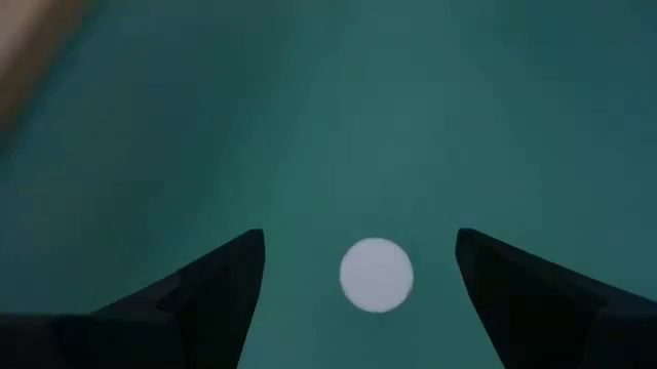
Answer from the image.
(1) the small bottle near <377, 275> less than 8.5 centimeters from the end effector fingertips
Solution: yes
